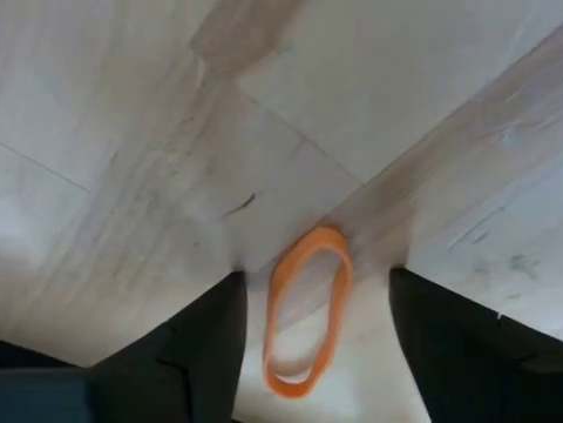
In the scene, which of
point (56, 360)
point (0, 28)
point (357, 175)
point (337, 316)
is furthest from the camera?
point (56, 360)

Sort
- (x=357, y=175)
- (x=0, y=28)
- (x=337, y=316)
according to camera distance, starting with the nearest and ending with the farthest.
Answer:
1. (x=0, y=28)
2. (x=357, y=175)
3. (x=337, y=316)

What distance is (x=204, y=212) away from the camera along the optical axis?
0.091 metres

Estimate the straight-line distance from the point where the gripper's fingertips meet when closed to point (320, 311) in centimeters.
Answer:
1.1

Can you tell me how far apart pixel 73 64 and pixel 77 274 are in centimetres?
6.1

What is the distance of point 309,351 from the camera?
128 millimetres

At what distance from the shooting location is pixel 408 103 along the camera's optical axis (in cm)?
7.5

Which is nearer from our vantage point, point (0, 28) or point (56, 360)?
point (0, 28)

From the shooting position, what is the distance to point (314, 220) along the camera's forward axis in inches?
3.67

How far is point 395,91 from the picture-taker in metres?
0.073

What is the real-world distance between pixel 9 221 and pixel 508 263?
0.132 metres

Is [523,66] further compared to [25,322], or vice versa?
[25,322]

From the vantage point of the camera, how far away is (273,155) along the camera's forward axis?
8.2 centimetres

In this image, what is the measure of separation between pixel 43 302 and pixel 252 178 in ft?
0.259

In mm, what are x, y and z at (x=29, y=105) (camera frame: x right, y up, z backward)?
(-48, 20, -72)

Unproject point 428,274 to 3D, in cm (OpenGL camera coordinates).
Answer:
(4.3, -1.8, -11.0)

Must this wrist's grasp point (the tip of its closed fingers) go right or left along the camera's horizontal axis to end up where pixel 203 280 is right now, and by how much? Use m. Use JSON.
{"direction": "left", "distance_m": 0.032}

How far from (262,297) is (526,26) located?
0.285 feet

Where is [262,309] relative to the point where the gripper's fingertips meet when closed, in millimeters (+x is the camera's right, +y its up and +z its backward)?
(-16, -9, -4)

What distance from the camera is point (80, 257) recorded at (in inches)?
3.96

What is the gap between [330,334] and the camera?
4.64 inches

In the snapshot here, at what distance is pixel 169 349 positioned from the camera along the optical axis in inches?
2.47

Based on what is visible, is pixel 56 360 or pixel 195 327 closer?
pixel 195 327

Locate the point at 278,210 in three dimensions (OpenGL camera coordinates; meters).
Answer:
(-0.001, 0.000, -0.091)

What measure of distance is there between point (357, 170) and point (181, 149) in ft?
0.126

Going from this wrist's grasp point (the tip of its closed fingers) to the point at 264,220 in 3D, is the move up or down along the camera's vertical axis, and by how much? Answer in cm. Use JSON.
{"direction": "up", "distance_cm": 1.8}
